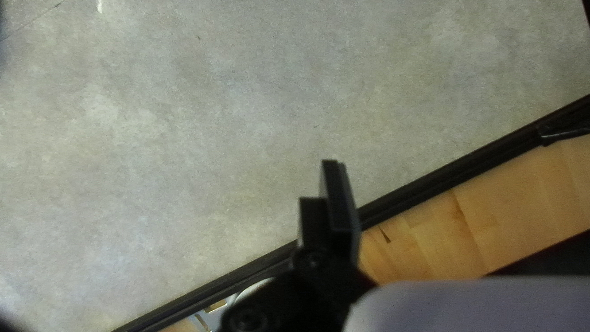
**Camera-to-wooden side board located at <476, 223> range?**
0.504 metres

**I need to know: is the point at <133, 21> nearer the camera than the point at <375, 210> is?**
yes

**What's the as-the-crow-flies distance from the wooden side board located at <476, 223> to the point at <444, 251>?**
0.044 metres

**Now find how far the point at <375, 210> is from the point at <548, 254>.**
0.200 metres

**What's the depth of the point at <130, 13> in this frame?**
0.375 metres

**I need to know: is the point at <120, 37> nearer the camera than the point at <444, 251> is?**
yes

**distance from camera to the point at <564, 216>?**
0.508 metres

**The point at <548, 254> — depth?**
0.519 metres

